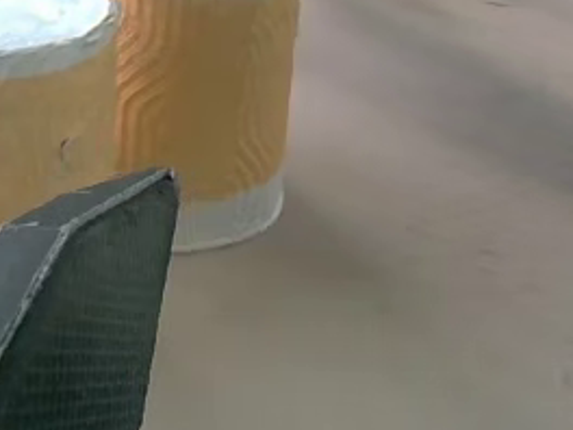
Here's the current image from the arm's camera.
Say which is more distant from the camera: the spot at pixel x=246, y=372 or the spot at pixel x=98, y=11. Answer: spot at pixel x=246, y=372
Estimate how far from the lens the spot at pixel x=9, y=242 is. (in centimetres) Number only. Answer: 7.6
Guess how far the spot at pixel x=374, y=405 is from the lens. (in centimetres) Number only. Answer: 21.7
Calculate the distance from the spot at pixel x=374, y=405 to the spot at pixel x=94, y=146. (in centimetres) Number only. Answer: 9.2
need distance the spot at pixel x=98, y=11 to the spot at pixel x=231, y=418
(in centimetres) Number only. Answer: 9.6
please estimate depth for the spot at pixel x=231, y=418
(in centimetres) Number only. Answer: 20.6
Estimate the camera's range to the spot at pixel x=233, y=224. (in centimetres) Number only. Answer: 25.4
How far into the scene is the spot at pixel x=94, y=146, counting from the camera, in centimetres? Number only. Answer: 19.2
